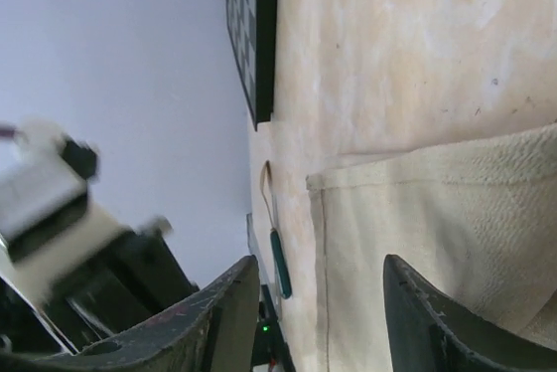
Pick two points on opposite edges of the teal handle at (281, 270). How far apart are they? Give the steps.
Real size: about 8.4 cm
Endpoints: (271, 231), (288, 298)
Apparent size = sqrt((288 - 271)^2 + (298 - 231)^2) = 69 px
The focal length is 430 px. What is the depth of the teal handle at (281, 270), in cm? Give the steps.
Distance = focal length * real size / apparent size = 430 * 8.4 / 69 = 52.3 cm
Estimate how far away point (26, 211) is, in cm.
17.9
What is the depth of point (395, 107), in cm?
19.6
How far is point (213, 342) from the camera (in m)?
0.087
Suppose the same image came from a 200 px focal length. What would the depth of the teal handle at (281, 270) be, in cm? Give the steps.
Distance = focal length * real size / apparent size = 200 * 8.4 / 69 = 24.3 cm
